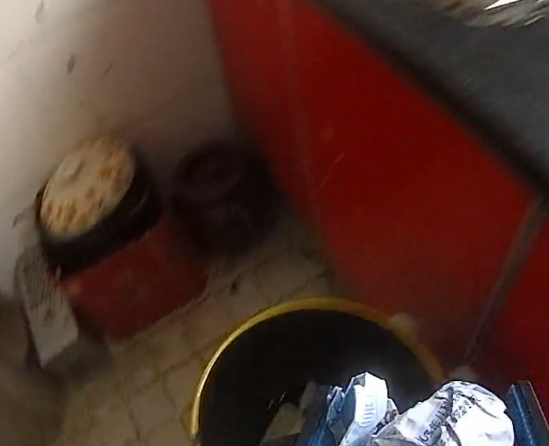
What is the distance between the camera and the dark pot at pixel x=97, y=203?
I'd say 89.0 centimeters.
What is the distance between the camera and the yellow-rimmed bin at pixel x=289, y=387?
I'd say 61.2 centimeters.
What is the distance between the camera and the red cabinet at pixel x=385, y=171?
I'd say 54.5 centimeters.
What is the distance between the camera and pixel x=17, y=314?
I'd say 99.7 centimeters.
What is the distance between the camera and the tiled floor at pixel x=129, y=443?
I'd say 95.9 centimeters.
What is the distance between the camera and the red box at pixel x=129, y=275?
I'd say 96.6 centimeters.
